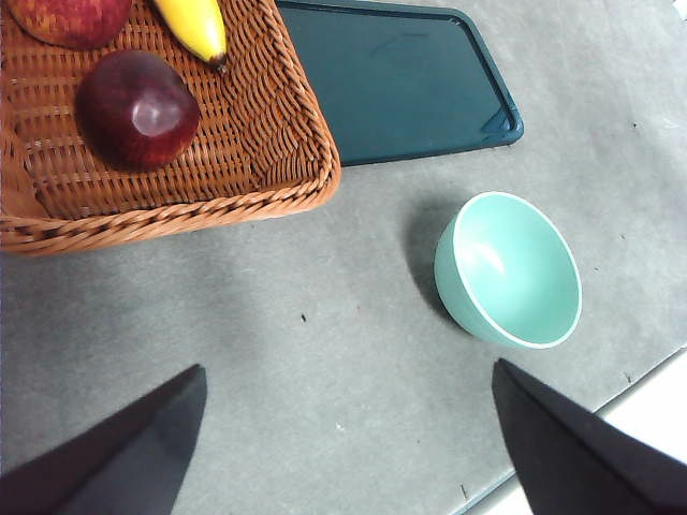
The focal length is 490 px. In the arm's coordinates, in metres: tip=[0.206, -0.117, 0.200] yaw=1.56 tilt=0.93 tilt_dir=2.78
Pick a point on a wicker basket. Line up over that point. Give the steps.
Wicker basket: at (261, 160)
Where the gripper would land: (217, 457)
Error right in the picture ≈ 0.001 m
Error up in the picture ≈ 0.184 m
Picture right, in the arm's axes = (cos(yaw), sin(yaw)) = (cos(1.56), sin(1.56)) = (0.011, 1.000)
Picture up, in the arm's axes = (-sin(yaw), cos(yaw)) = (-1.000, 0.011)
Move = error right * picture right + error up * picture up = 0.001 * (0.011, 1.000) + 0.184 * (-1.000, 0.011) = (-0.184, 0.003) m
Goal = tip + move = (0.206, -0.117) + (-0.184, 0.003) = (0.022, -0.114) m
Distance to move = sqrt((-0.184)^2 + 0.003^2) = 0.184 m
Already lined up (within 0.02 m)? 0.184 >= 0.02, so no
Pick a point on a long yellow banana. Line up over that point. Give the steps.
Long yellow banana: at (194, 20)
Where the gripper would land: (217, 457)
Error right in the picture ≈ -0.057 m
Error up in the picture ≈ 0.252 m
Picture right, in the arm's axes = (cos(yaw), sin(yaw)) = (cos(1.56), sin(1.56)) = (0.011, 1.000)
Picture up, in the arm's axes = (-sin(yaw), cos(yaw)) = (-1.000, 0.011)
Move = error right * picture right + error up * picture up = -0.057 * (0.011, 1.000) + 0.252 * (-1.000, 0.011) = (-0.253, -0.054) m
Goal = tip + move = (0.206, -0.117) + (-0.253, -0.054) = (-0.047, -0.171) m
Distance to move = sqrt((-0.253)^2 + (-0.054)^2) = 0.259 m
Already lined up (within 0.02 m)? 0.259 >= 0.02, so no
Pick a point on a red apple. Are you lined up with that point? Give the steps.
Red apple: at (136, 109)
Where the gripper would land: (217, 457)
Error right in the picture ≈ -0.074 m
Error up in the picture ≈ 0.153 m
Picture right, in the arm's axes = (cos(yaw), sin(yaw)) = (cos(1.56), sin(1.56)) = (0.011, 1.000)
Picture up, in the arm's axes = (-sin(yaw), cos(yaw)) = (-1.000, 0.011)
Move = error right * picture right + error up * picture up = -0.074 * (0.011, 1.000) + 0.153 * (-1.000, 0.011) = (-0.154, -0.072) m
Goal = tip + move = (0.206, -0.117) + (-0.154, -0.072) = (0.052, -0.189) m
Distance to move = sqrt((-0.154)^2 + (-0.072)^2) = 0.170 m
Lined up (within 0.02 m)? 0.170 >= 0.02, so no
